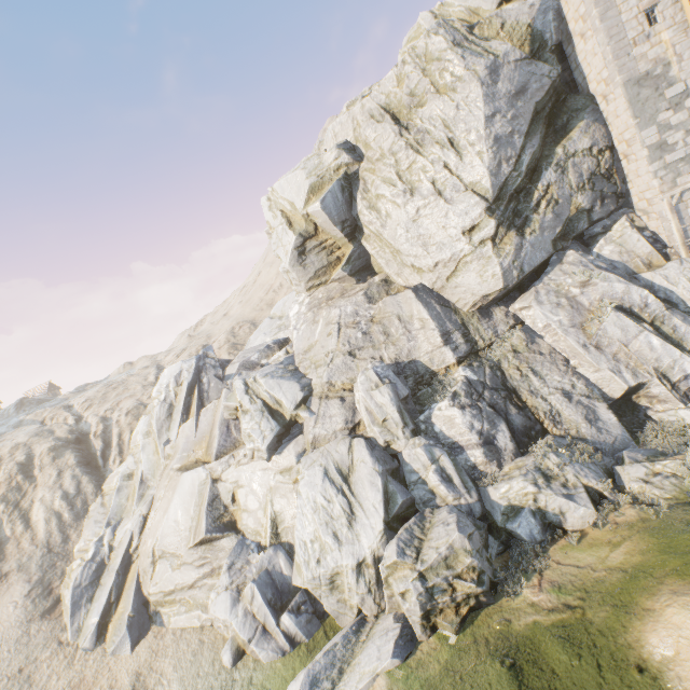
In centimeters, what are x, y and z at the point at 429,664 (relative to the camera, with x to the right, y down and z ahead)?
(246, 928, 1002)

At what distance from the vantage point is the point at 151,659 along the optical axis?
14.8 metres

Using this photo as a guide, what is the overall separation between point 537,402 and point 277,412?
518 inches

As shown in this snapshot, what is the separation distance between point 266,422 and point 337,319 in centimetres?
732

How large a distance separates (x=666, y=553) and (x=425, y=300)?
13431mm

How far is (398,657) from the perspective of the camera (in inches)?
413

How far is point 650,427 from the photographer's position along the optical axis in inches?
565

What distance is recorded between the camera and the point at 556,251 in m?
18.0

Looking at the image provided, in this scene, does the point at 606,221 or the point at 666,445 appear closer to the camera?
the point at 666,445

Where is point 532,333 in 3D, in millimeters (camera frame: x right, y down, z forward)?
(9412, -570, 17359)

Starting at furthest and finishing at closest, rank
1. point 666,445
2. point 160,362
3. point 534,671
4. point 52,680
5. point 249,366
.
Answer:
point 160,362, point 249,366, point 52,680, point 666,445, point 534,671

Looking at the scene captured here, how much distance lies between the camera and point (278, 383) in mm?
19875

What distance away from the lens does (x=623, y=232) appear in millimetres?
17578

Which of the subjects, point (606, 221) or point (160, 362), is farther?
point (160, 362)

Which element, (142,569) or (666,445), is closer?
(666,445)

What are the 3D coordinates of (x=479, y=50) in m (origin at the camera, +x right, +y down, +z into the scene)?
(6.64, -14.60, 17.08)

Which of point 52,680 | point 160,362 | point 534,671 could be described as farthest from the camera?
point 160,362

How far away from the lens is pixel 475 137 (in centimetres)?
1666

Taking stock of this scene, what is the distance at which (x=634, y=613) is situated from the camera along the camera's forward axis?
837cm

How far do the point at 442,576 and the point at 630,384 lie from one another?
37.2 feet

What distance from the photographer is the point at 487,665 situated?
356 inches

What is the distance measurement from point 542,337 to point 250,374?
16.7m

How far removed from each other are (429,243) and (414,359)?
6399 millimetres
